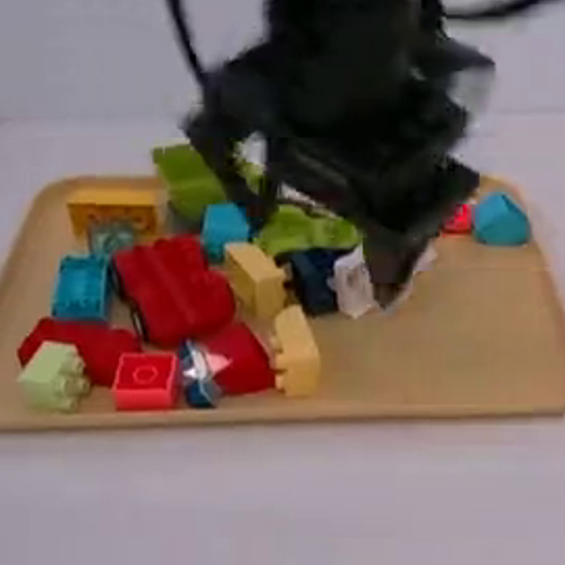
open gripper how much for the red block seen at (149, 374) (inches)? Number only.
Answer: 1.3
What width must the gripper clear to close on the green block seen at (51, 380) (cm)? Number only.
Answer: 3.4
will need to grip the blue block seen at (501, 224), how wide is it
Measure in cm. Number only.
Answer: 3.9
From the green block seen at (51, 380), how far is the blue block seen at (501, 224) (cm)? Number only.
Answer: 33.5
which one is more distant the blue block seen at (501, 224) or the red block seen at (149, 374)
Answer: blue block
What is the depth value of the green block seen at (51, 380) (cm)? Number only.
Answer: 44.9
